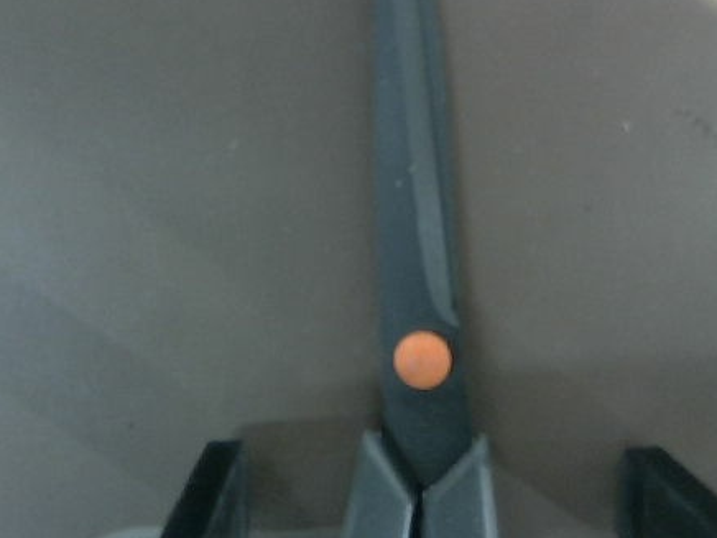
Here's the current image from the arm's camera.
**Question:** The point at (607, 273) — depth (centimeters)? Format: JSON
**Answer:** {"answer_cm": 13.3}

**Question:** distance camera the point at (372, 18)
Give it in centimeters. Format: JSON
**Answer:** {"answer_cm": 13.2}

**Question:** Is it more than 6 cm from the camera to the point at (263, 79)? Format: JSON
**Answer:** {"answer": true}

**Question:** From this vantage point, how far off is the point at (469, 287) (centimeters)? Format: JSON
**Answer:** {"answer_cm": 13.7}

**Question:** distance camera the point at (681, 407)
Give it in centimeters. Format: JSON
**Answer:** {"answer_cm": 13.5}

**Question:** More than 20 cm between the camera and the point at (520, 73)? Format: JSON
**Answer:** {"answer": false}

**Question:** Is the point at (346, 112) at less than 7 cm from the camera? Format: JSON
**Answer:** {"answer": false}

